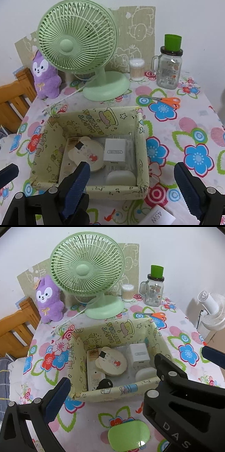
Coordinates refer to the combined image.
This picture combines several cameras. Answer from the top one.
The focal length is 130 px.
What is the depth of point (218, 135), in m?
0.302
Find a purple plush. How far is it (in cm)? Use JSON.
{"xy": [44, 78], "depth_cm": 38.1}
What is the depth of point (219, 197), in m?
0.060
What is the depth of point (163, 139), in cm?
30.9
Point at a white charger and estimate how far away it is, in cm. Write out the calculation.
Pixel: (115, 149)
Opposite edges: (114, 165), (115, 138)
Apparent span = √((115 - 114)² + (165 - 138)²) = 27 px
Real span ≈ 5.0 cm
Distance from the camera = focal length × real span / apparent span = 130 × 5.0 / 27 = 24.1 cm
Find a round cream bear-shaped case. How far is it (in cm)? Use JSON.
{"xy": [88, 153], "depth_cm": 26.2}
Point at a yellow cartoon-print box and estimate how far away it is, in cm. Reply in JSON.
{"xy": [90, 189], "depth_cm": 15.4}
